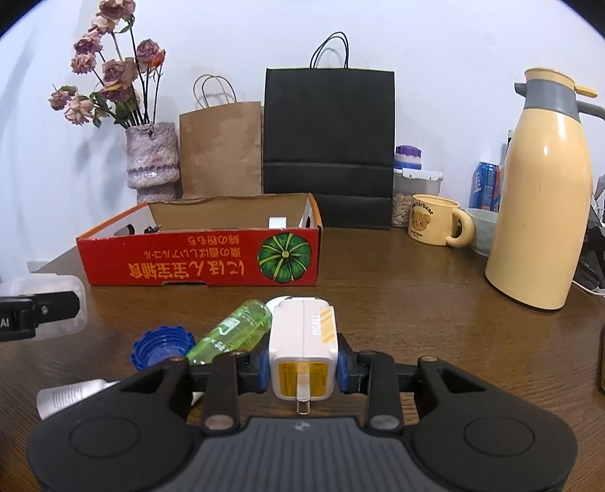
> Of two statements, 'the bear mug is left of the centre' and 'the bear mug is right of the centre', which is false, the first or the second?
the first
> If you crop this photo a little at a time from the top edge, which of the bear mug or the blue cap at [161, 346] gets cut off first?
the bear mug
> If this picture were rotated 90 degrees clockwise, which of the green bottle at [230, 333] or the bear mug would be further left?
the green bottle
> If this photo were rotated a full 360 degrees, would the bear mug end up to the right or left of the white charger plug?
right
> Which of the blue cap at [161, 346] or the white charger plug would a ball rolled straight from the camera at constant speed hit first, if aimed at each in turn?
the white charger plug
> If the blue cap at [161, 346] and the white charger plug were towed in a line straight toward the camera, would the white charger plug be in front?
yes
